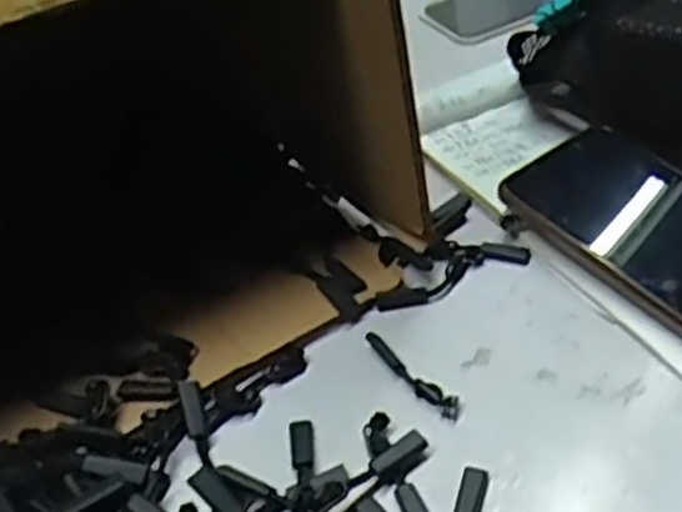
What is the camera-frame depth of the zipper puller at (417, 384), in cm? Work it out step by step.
Opposite edges: (365, 339), (459, 412)
Real span across the line of sight: about 5.0 cm
Span in pixels = sqrt((459 - 365)^2 + (412 - 339)^2) = 119 px
Focal length: about 870 px
Distance = focal length * real span / span in pixels = 870 * 5.0 / 119 = 36.6 cm
